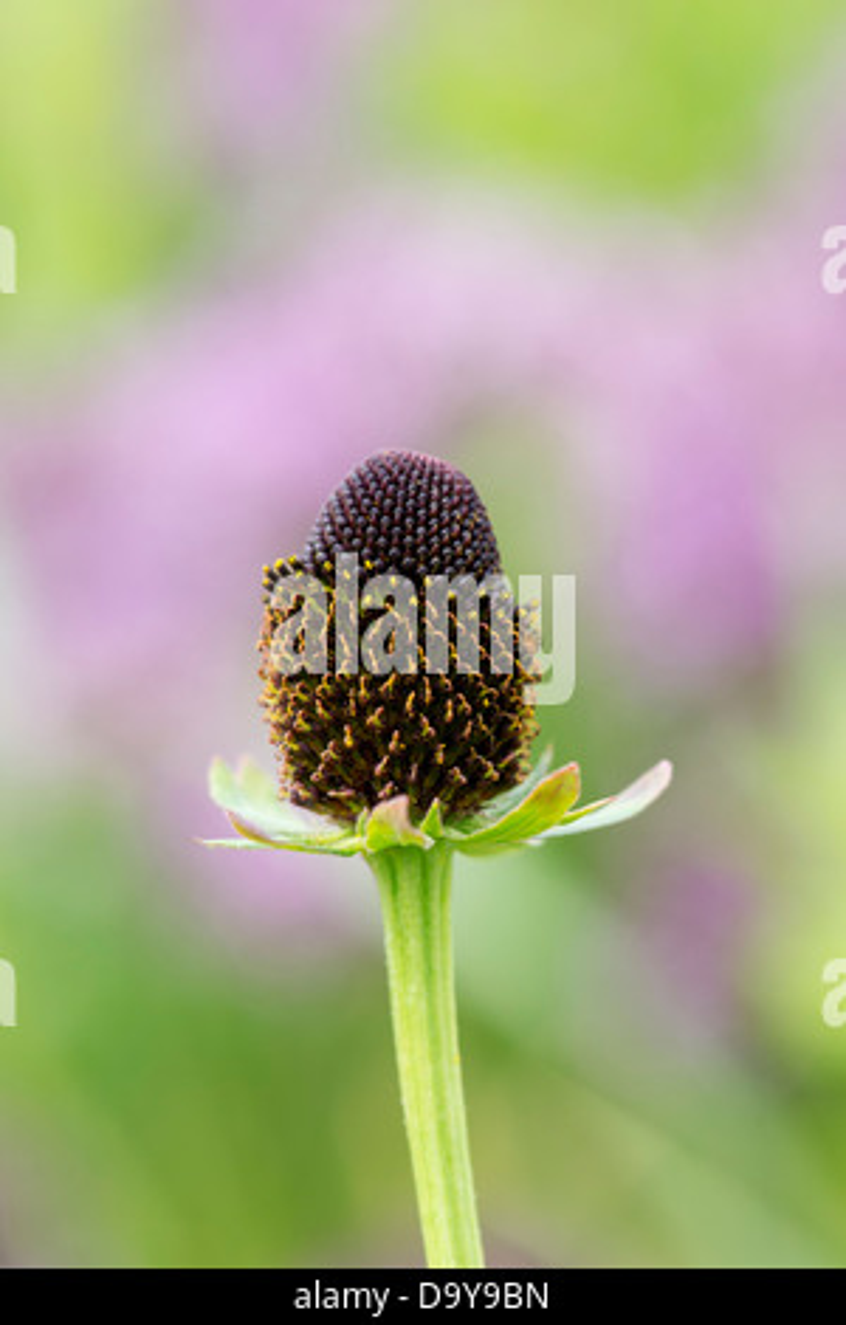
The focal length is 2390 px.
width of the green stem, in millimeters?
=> 5 mm.
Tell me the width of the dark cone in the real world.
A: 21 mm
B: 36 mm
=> A
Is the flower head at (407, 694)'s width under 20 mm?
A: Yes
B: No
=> B
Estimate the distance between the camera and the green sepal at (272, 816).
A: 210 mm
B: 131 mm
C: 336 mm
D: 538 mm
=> A
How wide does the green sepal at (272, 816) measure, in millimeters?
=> 5 mm.
